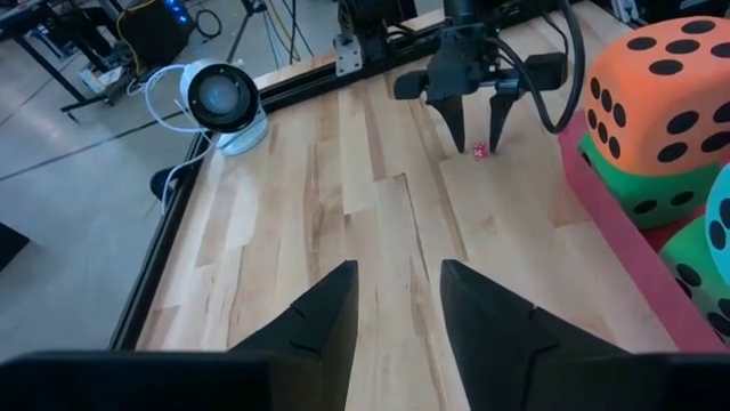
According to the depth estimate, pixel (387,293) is 37.5 cm from the camera.
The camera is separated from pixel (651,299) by 28.4 cm.
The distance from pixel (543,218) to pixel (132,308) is 49.6 cm.
